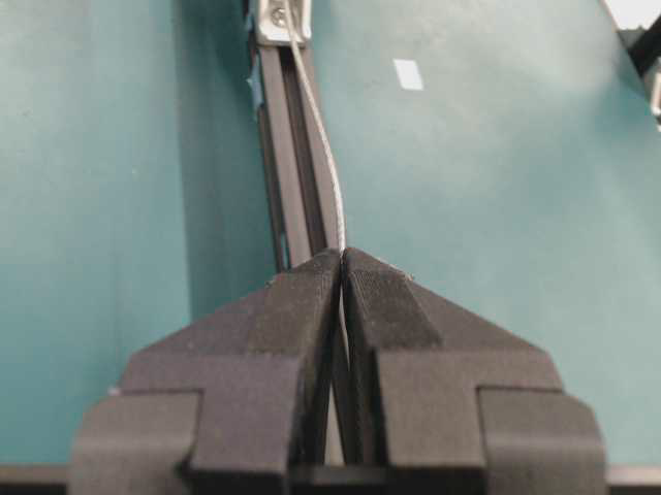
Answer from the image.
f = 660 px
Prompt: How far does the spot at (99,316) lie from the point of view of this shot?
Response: around 11.9 centimetres

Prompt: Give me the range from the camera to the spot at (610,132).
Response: around 31.7 centimetres

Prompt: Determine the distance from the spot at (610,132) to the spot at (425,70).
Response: around 9.6 centimetres

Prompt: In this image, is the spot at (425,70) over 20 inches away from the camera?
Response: no

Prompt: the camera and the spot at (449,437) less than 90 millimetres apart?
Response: yes

